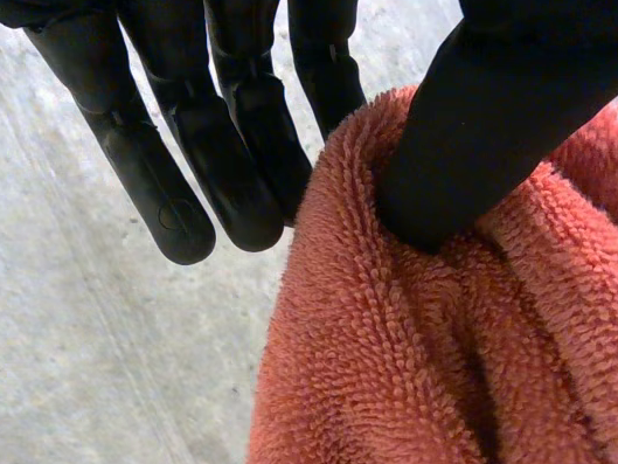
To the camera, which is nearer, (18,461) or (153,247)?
(18,461)

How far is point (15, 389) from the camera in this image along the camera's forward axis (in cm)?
51.5

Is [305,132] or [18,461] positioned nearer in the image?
[18,461]

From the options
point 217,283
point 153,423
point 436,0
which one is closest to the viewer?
point 153,423

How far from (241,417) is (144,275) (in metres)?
0.24

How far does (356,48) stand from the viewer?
0.92 metres

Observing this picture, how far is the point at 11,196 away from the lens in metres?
0.56

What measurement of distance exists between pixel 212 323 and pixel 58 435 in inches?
8.94

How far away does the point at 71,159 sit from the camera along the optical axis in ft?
2.01

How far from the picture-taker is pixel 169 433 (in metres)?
0.58

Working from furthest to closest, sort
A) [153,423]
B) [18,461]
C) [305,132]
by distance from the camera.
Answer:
[305,132], [153,423], [18,461]

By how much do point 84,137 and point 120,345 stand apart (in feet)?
0.94

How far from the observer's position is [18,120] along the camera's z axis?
1.943 ft

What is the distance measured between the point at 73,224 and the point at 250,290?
0.26 m

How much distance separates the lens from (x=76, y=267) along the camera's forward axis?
0.58 metres

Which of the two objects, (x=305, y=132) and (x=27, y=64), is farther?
(x=305, y=132)

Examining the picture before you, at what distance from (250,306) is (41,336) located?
0.895 feet

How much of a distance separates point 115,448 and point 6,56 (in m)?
0.52

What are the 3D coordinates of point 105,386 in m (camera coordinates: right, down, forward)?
(-0.254, 0.193, 0.560)

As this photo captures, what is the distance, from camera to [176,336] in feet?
2.03

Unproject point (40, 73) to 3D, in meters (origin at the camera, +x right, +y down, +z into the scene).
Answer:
(-0.362, -0.214, 0.623)

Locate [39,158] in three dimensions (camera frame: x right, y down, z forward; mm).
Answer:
(-349, -95, 593)

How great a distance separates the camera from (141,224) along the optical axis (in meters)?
0.63
